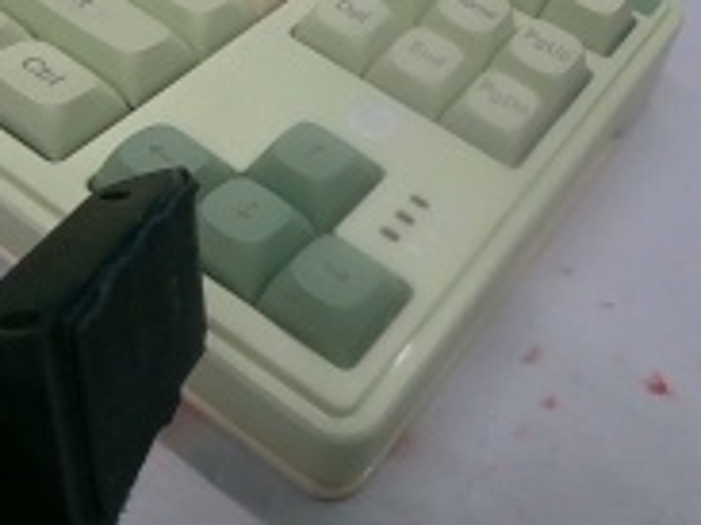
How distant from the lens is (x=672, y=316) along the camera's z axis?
0.606 ft

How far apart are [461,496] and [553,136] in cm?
7.5

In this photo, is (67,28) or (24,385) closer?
(24,385)

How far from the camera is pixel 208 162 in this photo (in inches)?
5.92

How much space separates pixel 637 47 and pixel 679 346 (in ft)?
0.235

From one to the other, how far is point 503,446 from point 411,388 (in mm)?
30

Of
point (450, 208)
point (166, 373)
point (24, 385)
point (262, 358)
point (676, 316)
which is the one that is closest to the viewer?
point (24, 385)

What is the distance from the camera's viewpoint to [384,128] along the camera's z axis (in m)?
0.168

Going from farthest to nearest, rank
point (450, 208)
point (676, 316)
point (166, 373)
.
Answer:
point (676, 316)
point (450, 208)
point (166, 373)

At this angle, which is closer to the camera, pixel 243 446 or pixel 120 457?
pixel 120 457

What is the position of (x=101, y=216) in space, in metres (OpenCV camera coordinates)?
(-0.025, -0.005, 0.086)

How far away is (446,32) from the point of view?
0.179 meters

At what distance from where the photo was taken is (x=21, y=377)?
6.8 cm

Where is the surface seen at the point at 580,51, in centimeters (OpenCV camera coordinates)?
(5.1, -4.6, 17.7)

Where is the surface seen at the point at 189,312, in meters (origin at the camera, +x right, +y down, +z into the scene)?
(-0.018, 0.005, 0.096)

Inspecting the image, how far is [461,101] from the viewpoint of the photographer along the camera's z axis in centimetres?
16.9

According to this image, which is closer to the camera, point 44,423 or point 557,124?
point 44,423

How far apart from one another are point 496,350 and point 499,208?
30 mm

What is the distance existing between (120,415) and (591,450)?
110 millimetres

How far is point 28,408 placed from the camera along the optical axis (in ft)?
0.224

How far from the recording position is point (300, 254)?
140 mm

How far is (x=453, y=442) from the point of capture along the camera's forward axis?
157 millimetres

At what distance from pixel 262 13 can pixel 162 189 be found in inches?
4.02
